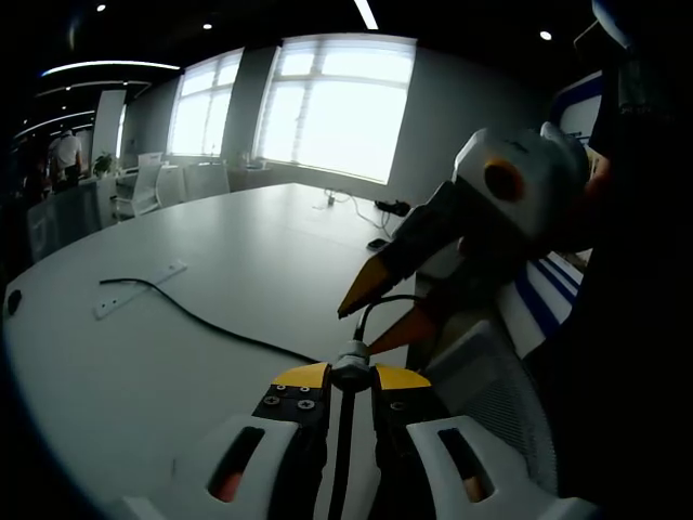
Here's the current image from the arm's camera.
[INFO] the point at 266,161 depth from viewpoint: 264.9 centimetres
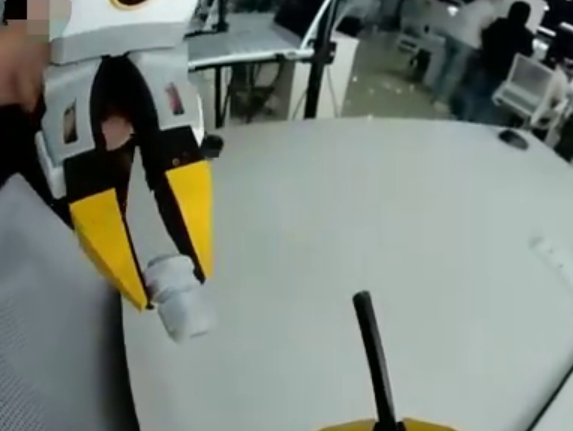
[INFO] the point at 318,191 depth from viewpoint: 45.8 centimetres
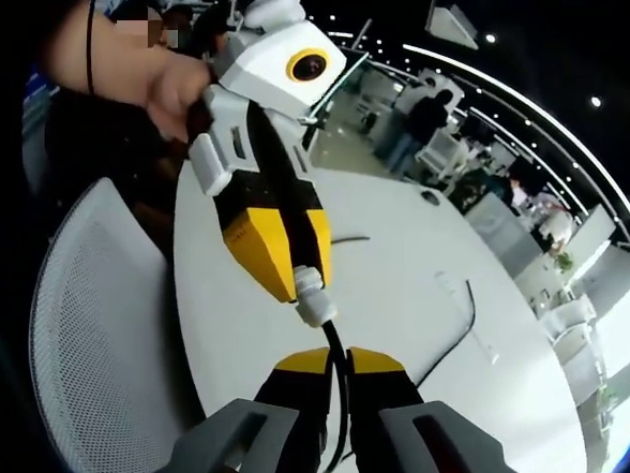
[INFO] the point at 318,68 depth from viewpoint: 11.1 centimetres
